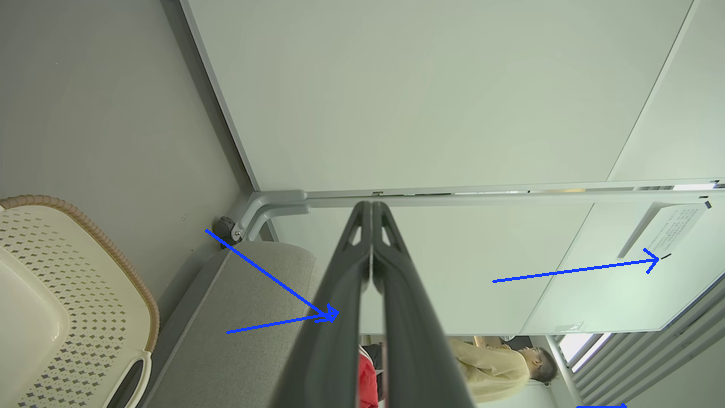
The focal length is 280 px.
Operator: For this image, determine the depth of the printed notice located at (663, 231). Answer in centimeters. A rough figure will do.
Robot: 102 cm
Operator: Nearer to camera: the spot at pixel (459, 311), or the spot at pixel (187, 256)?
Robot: the spot at pixel (187, 256)
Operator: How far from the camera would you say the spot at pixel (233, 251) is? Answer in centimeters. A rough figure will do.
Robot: 72 cm
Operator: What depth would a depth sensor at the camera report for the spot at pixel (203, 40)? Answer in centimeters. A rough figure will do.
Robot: 66 cm
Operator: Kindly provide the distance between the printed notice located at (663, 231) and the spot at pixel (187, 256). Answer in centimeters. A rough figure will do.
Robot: 164 cm
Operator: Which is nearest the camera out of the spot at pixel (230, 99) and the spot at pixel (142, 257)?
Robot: the spot at pixel (142, 257)
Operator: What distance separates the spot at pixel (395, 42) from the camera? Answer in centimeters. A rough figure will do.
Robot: 66 cm
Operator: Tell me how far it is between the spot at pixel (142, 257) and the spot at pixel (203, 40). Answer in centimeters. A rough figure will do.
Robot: 53 cm
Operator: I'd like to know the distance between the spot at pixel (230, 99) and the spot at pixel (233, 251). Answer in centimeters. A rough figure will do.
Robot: 41 cm
